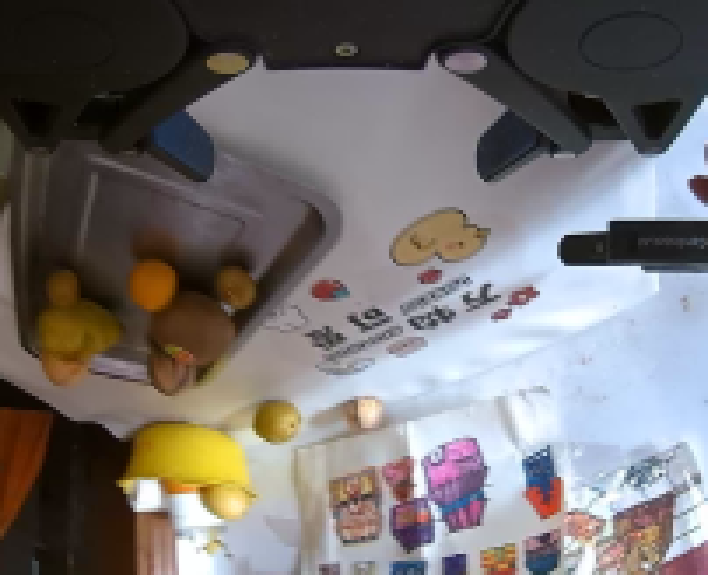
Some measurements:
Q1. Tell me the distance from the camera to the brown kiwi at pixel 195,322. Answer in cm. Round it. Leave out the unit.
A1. 27

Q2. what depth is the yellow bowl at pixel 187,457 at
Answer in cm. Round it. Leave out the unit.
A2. 46

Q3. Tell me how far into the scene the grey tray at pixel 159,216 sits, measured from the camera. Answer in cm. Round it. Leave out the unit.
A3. 23

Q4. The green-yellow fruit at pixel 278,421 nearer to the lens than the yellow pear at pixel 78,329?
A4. no

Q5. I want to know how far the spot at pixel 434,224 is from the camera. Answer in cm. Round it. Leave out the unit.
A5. 27

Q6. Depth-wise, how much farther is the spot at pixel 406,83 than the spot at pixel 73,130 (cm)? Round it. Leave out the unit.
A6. 12

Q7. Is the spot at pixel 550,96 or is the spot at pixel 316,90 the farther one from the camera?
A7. spot at pixel 316,90

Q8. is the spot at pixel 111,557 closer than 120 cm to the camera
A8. yes

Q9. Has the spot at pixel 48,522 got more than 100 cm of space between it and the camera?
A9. no

